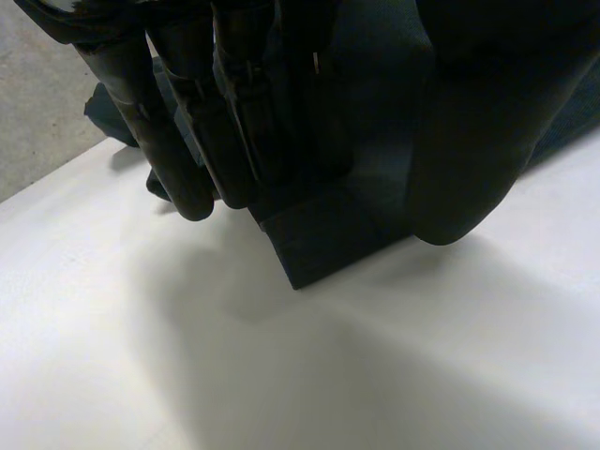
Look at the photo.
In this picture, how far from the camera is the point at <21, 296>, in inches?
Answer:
8.0 inches
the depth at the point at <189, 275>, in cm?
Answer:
15.8 centimeters
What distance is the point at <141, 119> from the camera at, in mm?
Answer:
117 millimeters
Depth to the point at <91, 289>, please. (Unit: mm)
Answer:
180 millimeters
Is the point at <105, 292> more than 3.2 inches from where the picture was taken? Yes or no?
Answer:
yes
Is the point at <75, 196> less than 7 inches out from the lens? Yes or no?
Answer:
no
